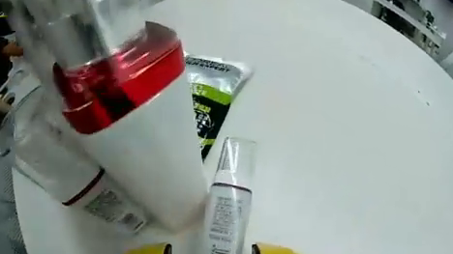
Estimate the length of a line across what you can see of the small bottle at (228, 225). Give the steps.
Real span ~ 2.5 cm
Opposite edges: (204, 221), (245, 229)
Apparent span = sqrt((245 - 204)**2 + (229 - 221)**2) = 42 px
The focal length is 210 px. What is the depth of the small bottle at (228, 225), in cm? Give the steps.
Distance = focal length * real span / apparent span = 210 * 2.5 / 42 = 12.5 cm
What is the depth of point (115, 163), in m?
0.063
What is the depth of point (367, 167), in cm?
16.1
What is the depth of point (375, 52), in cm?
29.4
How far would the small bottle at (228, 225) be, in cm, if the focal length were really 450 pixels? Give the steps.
Distance = focal length * real span / apparent span = 450 * 2.5 / 42 = 26.8 cm
